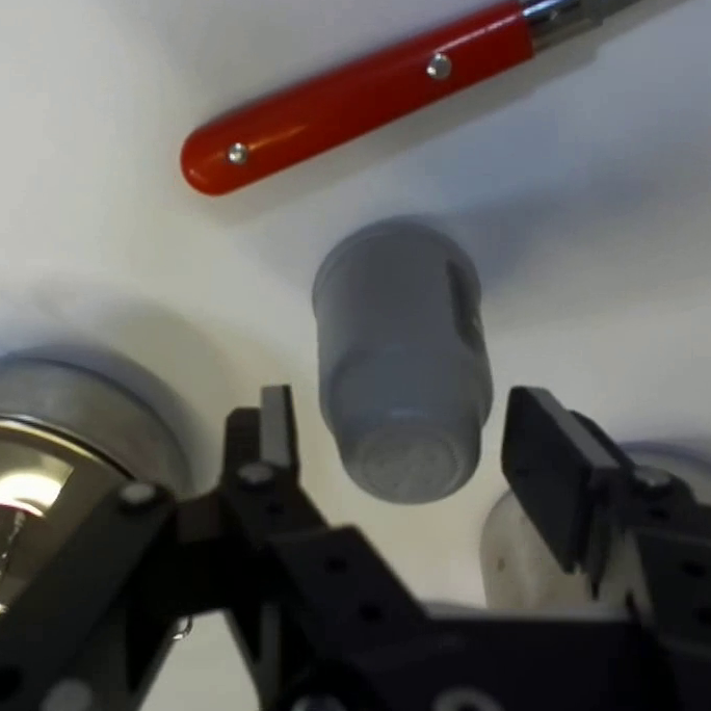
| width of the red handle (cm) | 1.6 |
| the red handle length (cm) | 8.6 |
